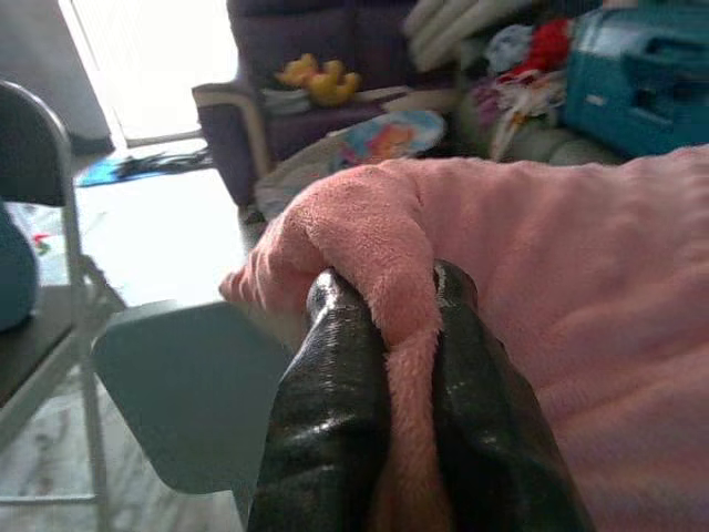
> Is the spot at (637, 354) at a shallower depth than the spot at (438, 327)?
nope
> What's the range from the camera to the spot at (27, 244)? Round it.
68cm from the camera.
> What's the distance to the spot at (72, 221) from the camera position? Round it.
That's 67cm.
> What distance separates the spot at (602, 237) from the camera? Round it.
It's about 11cm away.
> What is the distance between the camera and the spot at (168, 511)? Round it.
Close to 84cm.
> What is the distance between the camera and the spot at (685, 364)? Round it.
Approximately 8cm.
